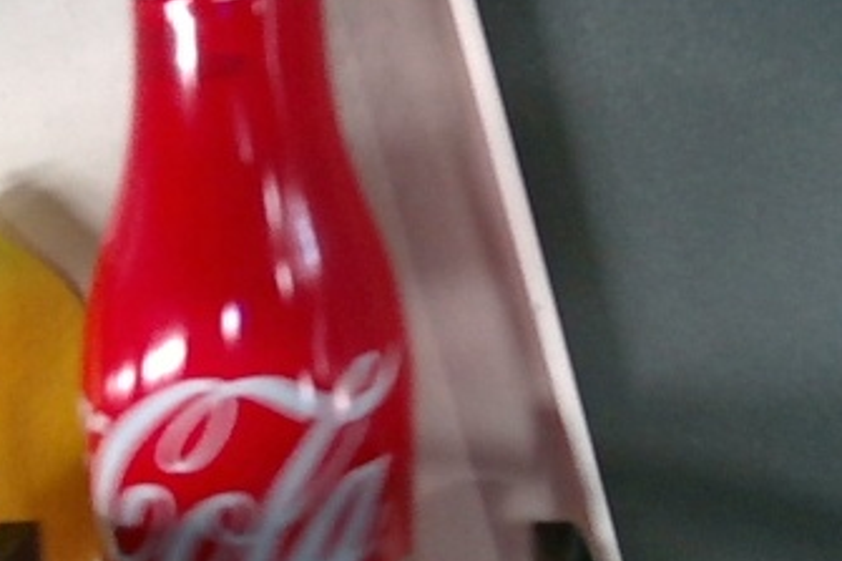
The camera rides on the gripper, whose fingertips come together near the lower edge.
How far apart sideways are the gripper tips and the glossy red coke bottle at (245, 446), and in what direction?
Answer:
Left 0.2 centimeters.
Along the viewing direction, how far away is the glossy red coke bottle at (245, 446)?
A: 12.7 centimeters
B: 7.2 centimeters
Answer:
A
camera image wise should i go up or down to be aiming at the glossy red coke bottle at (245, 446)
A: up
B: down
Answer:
A
